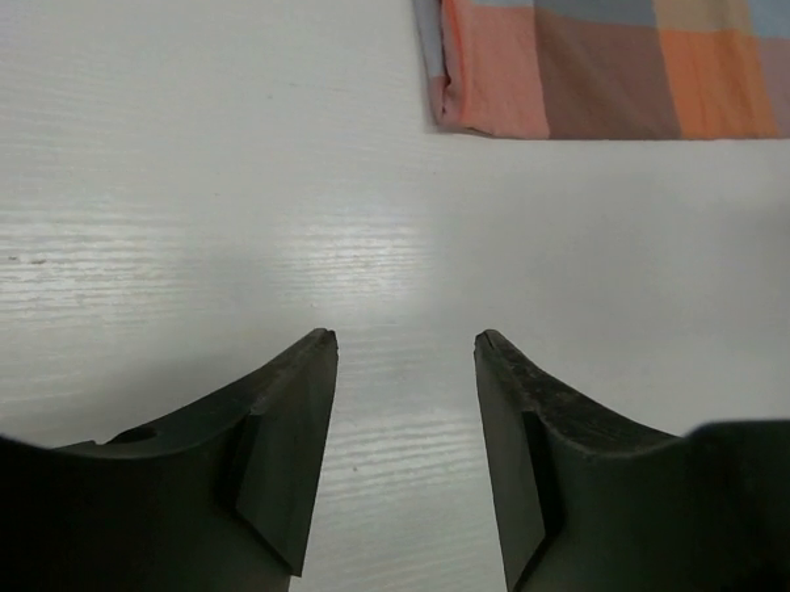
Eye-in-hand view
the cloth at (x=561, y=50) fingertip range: 8.0 inches
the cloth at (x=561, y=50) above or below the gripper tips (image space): above
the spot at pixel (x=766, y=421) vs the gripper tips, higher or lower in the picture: lower
